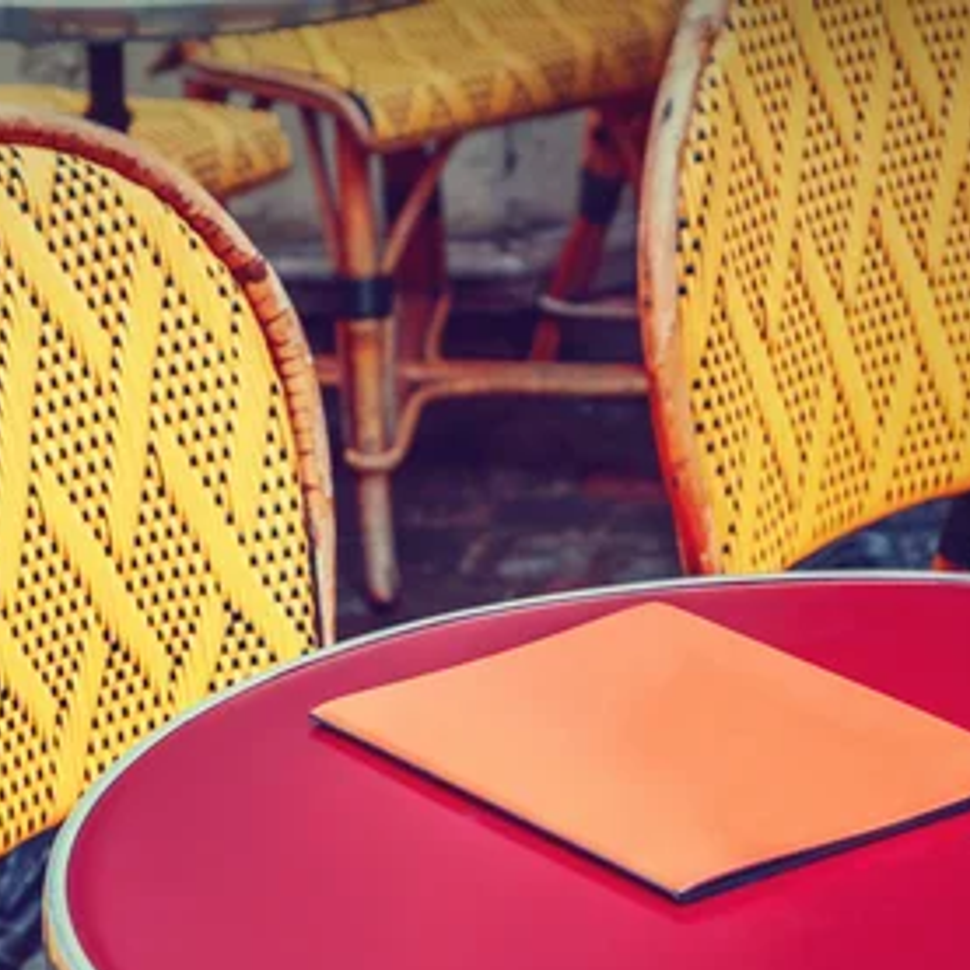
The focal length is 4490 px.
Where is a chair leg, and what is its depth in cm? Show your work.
Position in the image: (365, 362)
Edges: (348, 127), (383, 604)
Span in the image = √((383 - 348)² + (604 - 127)²) = 478 px
Real span ≈ 36.0 cm
Distance from the camera = focal length × real span / span in the image = 4490 × 36.0 / 478 = 338.2 cm
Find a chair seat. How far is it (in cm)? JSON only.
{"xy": [159, 127], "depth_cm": 328.2}
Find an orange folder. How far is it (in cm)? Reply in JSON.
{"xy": [681, 751], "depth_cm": 193.5}
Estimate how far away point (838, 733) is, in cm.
194.6
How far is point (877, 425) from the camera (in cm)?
246.0
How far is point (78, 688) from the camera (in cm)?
221.5
